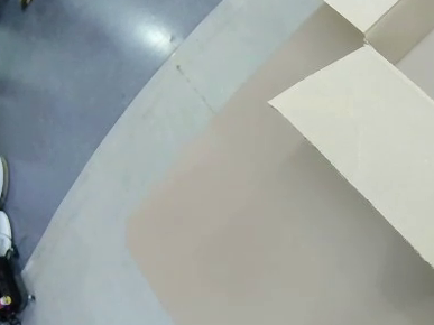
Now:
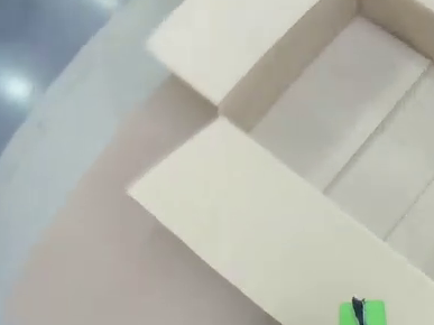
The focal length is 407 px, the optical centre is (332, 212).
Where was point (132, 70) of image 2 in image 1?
[277, 19]
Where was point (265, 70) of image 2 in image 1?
[412, 4]
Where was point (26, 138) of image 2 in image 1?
[166, 79]
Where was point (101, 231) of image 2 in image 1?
[238, 151]
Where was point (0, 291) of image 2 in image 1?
[126, 220]
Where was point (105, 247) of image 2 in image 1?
[241, 167]
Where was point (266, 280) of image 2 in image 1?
[399, 197]
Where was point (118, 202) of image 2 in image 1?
[258, 125]
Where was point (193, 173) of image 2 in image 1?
[337, 90]
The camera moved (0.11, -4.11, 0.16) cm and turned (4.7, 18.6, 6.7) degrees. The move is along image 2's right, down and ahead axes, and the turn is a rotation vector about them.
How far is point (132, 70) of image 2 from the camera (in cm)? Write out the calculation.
Same point in image 1: (277, 19)
Lens distortion: too large to triangulate
Depth ≈ 144.7 cm
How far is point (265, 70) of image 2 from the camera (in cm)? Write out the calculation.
Same point in image 1: (412, 4)
Lens distortion: too large to triangulate
Depth ≈ 42.5 cm
